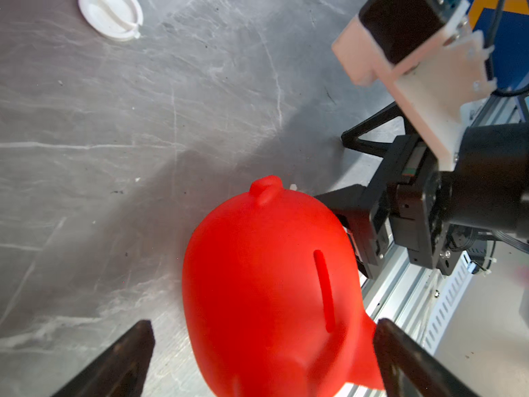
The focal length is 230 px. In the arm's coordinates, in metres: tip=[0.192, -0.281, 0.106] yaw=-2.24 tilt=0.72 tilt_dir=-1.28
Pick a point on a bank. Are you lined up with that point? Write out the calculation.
Bank: at (264, 284)
Where the gripper would land, going straight down: (266, 332)
Error right in the picture: about -0.002 m
Error up in the picture: about 0.019 m
Picture right, in the arm's axes = (cos(yaw), sin(yaw)) = (cos(-2.24), sin(-2.24)) = (-0.620, -0.784)
Picture up, in the arm's axes = (-sin(yaw), cos(yaw)) = (0.784, -0.620)
Move = error right * picture right + error up * picture up = -0.002 * (-0.620, -0.784) + 0.019 * (0.784, -0.620) = (0.016, -0.010) m
Target = tip + move = (0.192, -0.281) + (0.016, -0.010) = (0.208, -0.291) m
Distance to move = sqrt(0.016^2 + (-0.010)^2) = 0.019 m
Lined up (within 0.02 m)? 0.019 < 0.02, so yes
